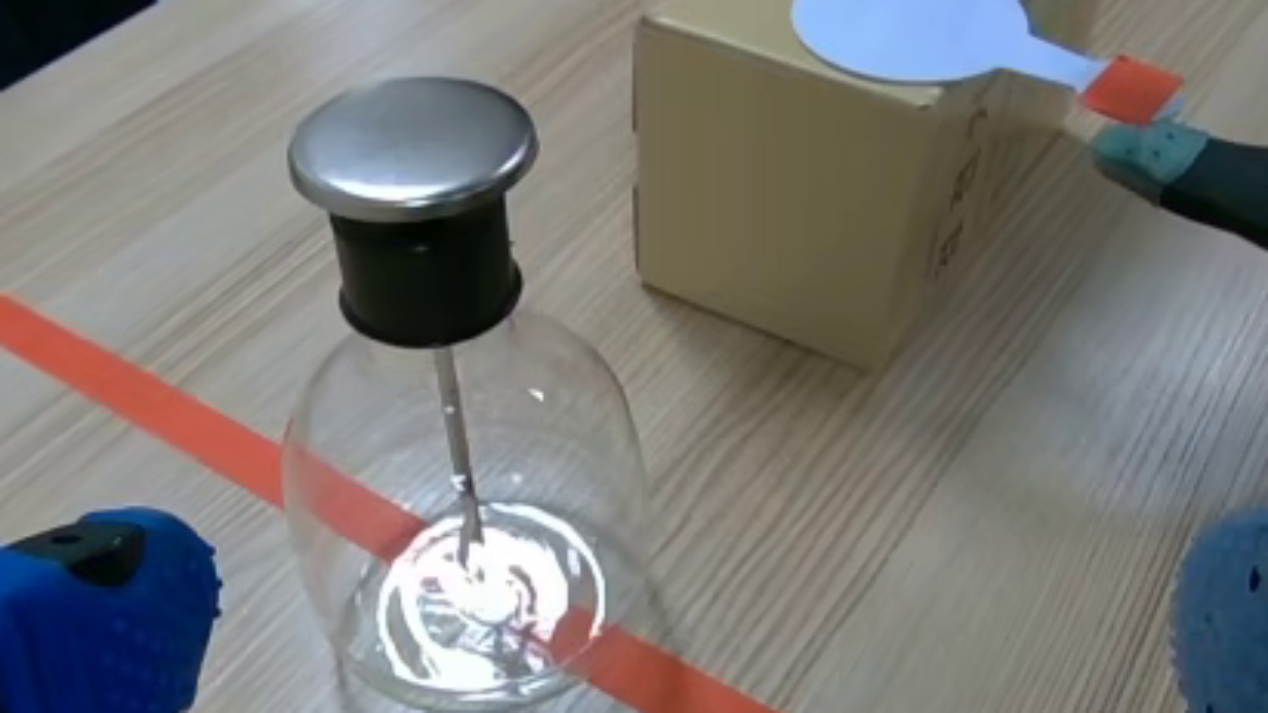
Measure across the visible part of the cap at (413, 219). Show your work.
Actual size ≈ 5.5 cm
Opposite edges: (413, 78), (413, 347)
Size in pixels = 347 - 78 = 269 px
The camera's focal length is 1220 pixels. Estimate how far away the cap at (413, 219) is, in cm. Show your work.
Depth = focal length · actual size / size in pixels = 1220 · 5.5 / 269 = 24.9 cm
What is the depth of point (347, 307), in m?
0.261
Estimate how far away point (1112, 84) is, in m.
0.337
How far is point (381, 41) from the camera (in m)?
0.569
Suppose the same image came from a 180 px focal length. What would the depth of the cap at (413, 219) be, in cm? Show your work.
Depth = focal length · actual size / size in pixels = 180 · 5.5 / 269 = 3.7 cm
